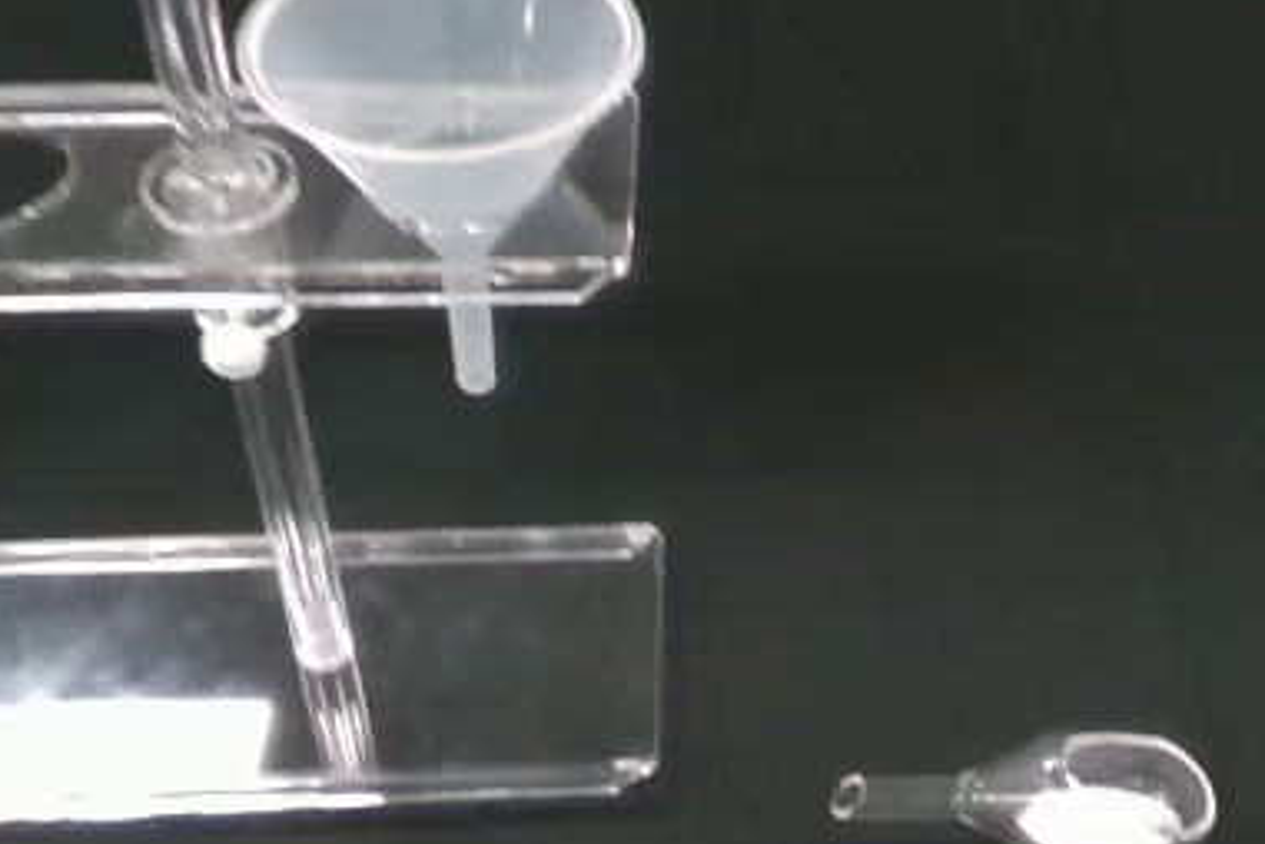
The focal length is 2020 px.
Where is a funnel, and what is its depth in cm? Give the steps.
Position in the image: (443, 58)
Edge pixels: (369, 195), (633, 5)
Size in the image = √((633 − 369)² + (195 − 5)²) = 325 px
True size ≈ 7.4 cm
Depth = focal length × true size / size in the image = 2020 × 7.4 / 325 = 46.0 cm
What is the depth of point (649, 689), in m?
0.606
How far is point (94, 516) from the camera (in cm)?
65.2
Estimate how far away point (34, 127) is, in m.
0.495
